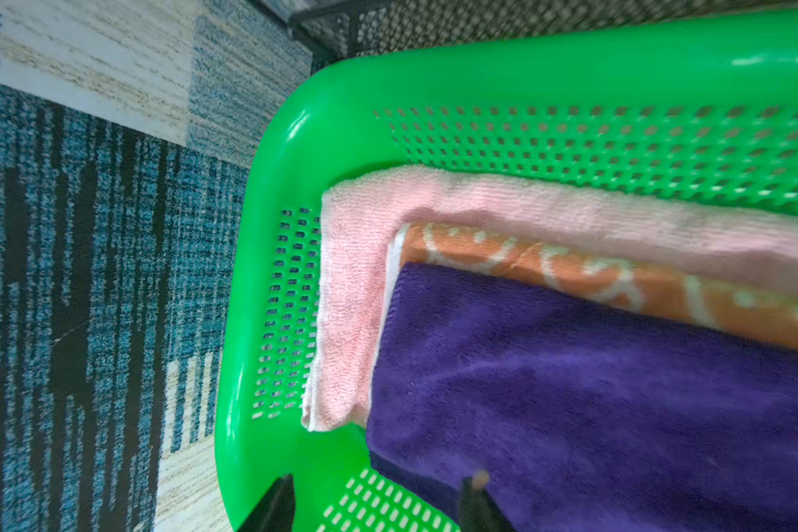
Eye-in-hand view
- Suppose the lens faces north horizontally: is the purple cloth at column 661, row 440 more to the west or east of the image centre?
[A] east [B] west
- [A] east
- If air were blown at the green basket at column 700, row 111 from the photo's middle outward, which way would the green basket at column 700, row 111 be pushed, left or right?
[A] left [B] right
- [B] right
- Dragging the green basket at column 700, row 111 to the left in the image: away from the centre or toward the centre?
[A] toward the centre [B] away from the centre
- [A] toward the centre
